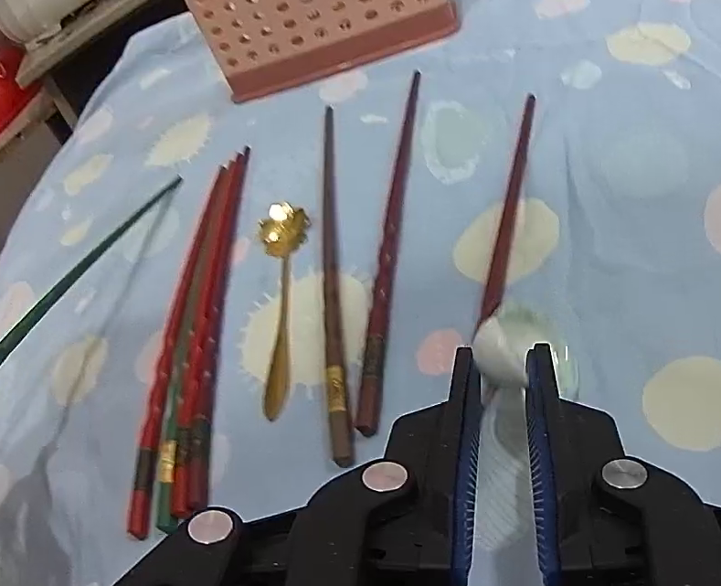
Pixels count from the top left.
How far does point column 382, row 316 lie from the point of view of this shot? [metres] It's about 0.229 metres away.
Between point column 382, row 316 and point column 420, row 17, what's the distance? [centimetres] Estimated: 24.0 centimetres.
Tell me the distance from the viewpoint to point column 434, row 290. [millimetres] The camera is 231 millimetres from point column 434, row 290.
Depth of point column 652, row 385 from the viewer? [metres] About 0.167 metres from the camera.
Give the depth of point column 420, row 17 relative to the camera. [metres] Close to 0.360 metres.
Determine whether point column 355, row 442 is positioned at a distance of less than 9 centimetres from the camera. No.
